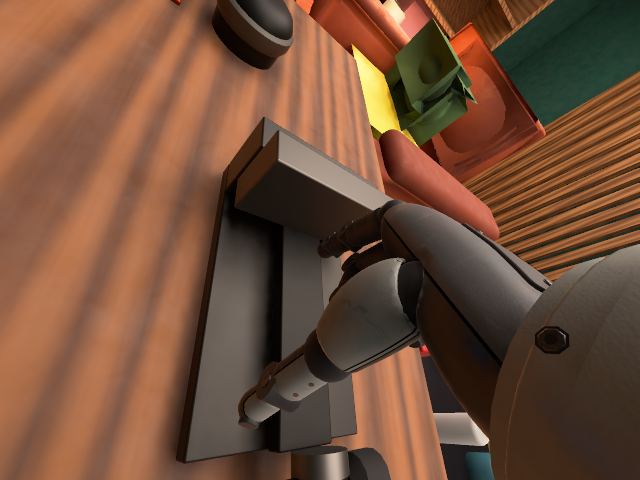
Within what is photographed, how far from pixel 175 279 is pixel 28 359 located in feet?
0.308

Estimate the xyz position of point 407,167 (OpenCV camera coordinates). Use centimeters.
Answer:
(23.8, -19.7, 75.3)

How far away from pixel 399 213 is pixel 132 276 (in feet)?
0.690

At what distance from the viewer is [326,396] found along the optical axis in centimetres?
23.2

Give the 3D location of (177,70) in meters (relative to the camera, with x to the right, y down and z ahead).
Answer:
(-0.172, -0.205, 0.335)

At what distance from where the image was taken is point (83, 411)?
167mm

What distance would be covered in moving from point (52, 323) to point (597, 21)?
477.8cm

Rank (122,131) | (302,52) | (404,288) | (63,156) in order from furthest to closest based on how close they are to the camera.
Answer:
(302,52), (122,131), (63,156), (404,288)

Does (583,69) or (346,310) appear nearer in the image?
(346,310)

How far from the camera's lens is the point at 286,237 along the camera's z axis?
278 mm

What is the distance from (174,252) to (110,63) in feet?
0.689

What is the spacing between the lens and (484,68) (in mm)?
1791

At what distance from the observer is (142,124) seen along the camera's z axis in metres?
0.274

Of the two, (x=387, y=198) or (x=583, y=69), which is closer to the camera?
(x=387, y=198)

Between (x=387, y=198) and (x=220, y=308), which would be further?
(x=387, y=198)

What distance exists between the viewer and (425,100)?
1.475 meters

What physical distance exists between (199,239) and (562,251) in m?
3.334

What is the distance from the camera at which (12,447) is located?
0.477 ft

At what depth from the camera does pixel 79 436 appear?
0.531 feet

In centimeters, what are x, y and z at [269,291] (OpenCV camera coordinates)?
(-4.9, 5.0, 26.7)

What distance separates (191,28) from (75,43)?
17.1 centimetres

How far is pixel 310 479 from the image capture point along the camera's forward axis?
0.172 meters

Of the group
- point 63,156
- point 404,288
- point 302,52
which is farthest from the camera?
point 302,52
